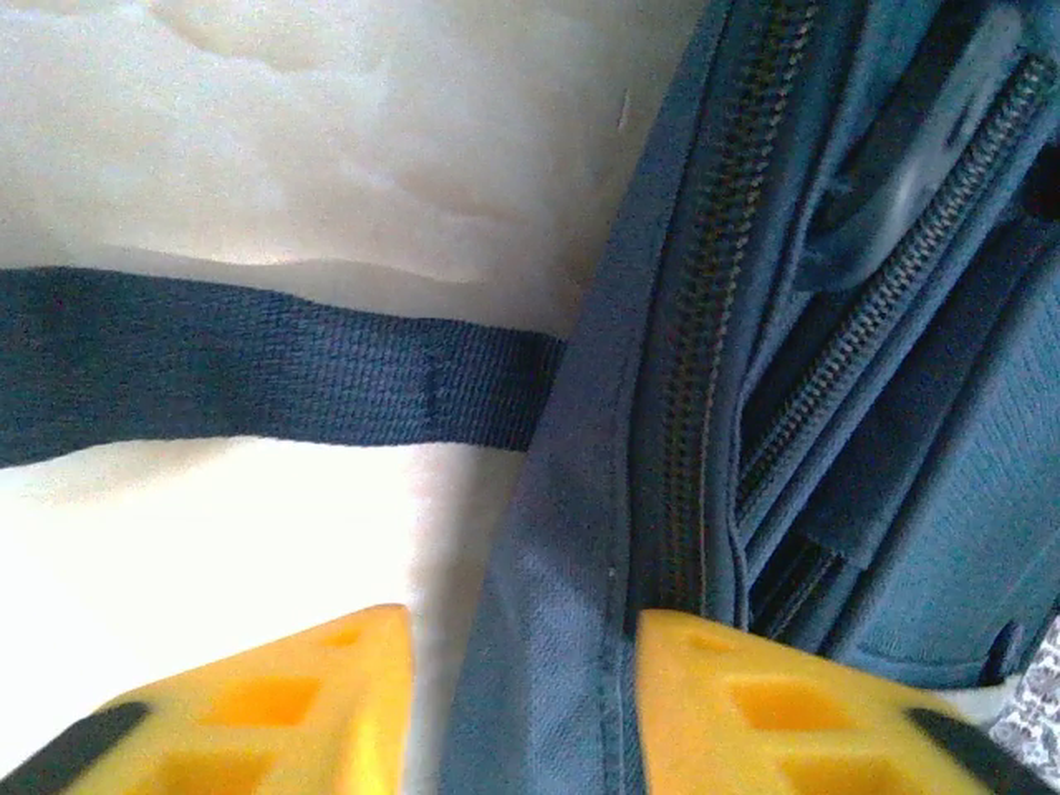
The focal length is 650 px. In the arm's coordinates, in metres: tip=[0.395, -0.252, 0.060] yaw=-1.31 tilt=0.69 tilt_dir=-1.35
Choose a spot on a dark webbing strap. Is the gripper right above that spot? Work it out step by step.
Dark webbing strap: pixel (249, 358)
Where the gripper would land: (379, 500)
Error right in the image ≈ -0.019 m
Error up in the image ≈ 0.035 m
Image right, in the arm's axes = (cos(yaw), sin(yaw)) = (cos(-1.31), sin(-1.31)) = (0.258, -0.966)
Image up, in the arm's axes = (-sin(yaw), cos(yaw)) = (0.966, 0.258)
Move = error right × image right + error up × image up = -0.019 × (0.258, -0.966) + 0.035 × (0.966, 0.258) = (0.029, 0.027) m
Target = tip + move = (0.395, -0.252) + (0.029, 0.027) = (0.424, -0.225) m
Length of the move = √(0.029² + 0.027²) = 0.040 m
Lined up (within 0.02 m)? 0.040 ≥ 0.02, so no
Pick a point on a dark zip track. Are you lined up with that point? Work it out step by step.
Dark zip track: pixel (704, 332)
Where the gripper would land: (379, 500)
Error right in the image ≈ 0.026 m
Error up in the image ≈ 0.043 m
Image right, in the arm's axes = (cos(yaw), sin(yaw)) = (cos(-1.31), sin(-1.31)) = (0.258, -0.966)
Image up, in the arm's axes = (-sin(yaw), cos(yaw)) = (0.966, 0.258)
Move = error right × image right + error up × image up = 0.026 × (0.258, -0.966) + 0.043 × (0.966, 0.258) = (0.048, -0.014) m
Target = tip + move = (0.395, -0.252) + (0.048, -0.014) = (0.443, -0.266) m
Length of the move = √(0.048² + (-0.014)²) = 0.050 m
Lined up (within 0.02 m)? 0.050 ≥ 0.02, so no
